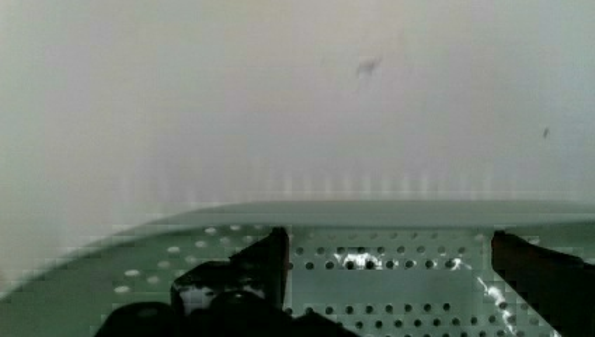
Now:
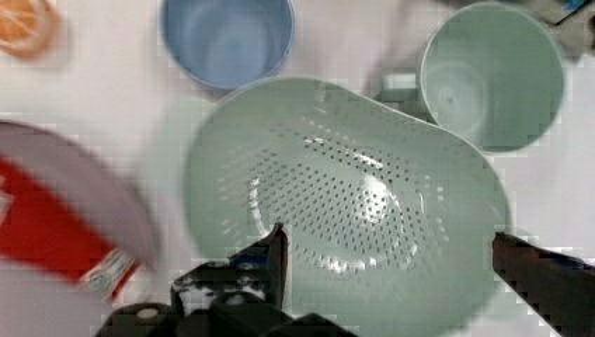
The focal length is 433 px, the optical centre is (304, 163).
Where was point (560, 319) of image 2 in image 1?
on the gripper
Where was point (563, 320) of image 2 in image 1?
on the gripper
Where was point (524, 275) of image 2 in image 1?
on the gripper
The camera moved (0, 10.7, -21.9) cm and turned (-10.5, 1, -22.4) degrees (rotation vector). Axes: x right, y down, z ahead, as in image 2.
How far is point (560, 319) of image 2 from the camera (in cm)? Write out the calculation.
Same point in image 1: it moves with the camera, so can't triangulate
Estimated depth ≈ 12.8 cm
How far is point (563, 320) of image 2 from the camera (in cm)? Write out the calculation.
Same point in image 1: it moves with the camera, so can't triangulate
Estimated depth ≈ 12.7 cm
